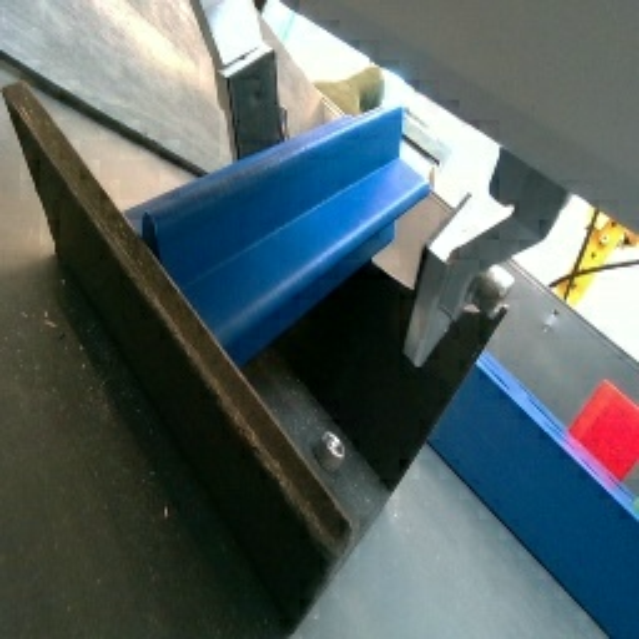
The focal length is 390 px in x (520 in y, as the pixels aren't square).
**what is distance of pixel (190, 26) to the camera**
37 cm.

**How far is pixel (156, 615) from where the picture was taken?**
7 cm.

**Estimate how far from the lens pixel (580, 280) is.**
55 cm.

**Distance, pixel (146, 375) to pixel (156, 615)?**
5 cm.

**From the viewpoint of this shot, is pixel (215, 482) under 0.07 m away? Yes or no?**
No.

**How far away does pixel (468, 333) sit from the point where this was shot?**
14 cm.

